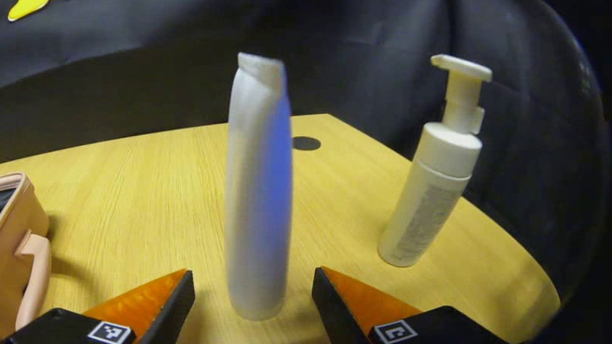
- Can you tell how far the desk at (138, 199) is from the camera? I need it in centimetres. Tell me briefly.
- Close to 21.9 centimeters.
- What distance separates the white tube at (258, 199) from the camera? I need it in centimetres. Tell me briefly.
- 9.3 centimeters, roughly.
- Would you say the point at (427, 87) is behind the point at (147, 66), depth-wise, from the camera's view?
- Yes
